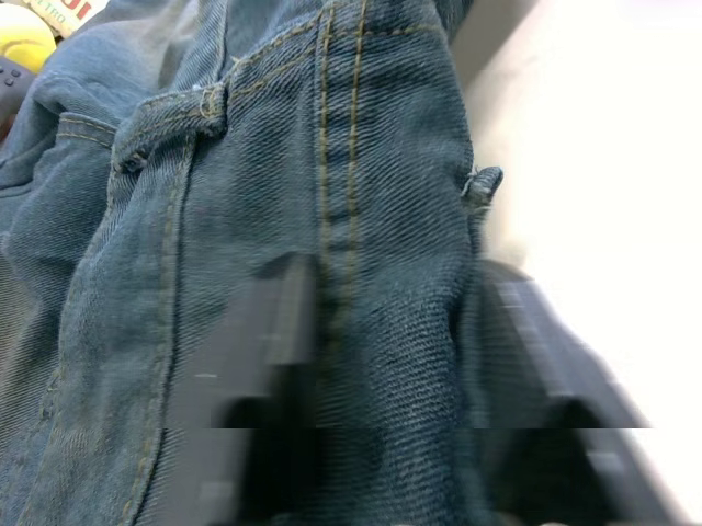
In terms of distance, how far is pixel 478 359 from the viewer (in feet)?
0.257

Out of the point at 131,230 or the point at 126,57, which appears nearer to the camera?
the point at 131,230

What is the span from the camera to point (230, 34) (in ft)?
0.506

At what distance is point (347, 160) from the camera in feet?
0.330

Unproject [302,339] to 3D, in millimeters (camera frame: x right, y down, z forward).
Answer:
(-7, 12, 67)

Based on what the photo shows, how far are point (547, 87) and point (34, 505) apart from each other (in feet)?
0.564

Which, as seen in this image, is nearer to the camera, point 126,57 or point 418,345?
point 418,345

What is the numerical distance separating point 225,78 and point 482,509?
0.384 feet

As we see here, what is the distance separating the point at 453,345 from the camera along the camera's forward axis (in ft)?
0.270

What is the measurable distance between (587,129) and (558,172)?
0.048 ft

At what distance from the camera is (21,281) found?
6.22 inches

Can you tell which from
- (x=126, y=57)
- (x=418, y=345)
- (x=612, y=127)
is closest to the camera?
(x=418, y=345)

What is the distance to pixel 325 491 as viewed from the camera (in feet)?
0.250

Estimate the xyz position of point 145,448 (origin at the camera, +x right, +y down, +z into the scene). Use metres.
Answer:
(-0.046, 0.042, 0.096)

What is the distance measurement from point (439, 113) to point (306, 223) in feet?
0.134

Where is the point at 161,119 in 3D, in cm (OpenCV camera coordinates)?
(-5.2, -3.9, 12.0)

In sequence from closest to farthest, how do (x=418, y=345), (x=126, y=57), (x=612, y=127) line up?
(x=418, y=345) → (x=612, y=127) → (x=126, y=57)

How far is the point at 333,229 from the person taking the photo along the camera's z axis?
0.326ft

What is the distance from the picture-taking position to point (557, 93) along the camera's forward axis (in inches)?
4.64

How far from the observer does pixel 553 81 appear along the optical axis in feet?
0.395

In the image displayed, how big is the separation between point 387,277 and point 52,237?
0.137m

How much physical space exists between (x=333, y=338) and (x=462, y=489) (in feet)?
0.119
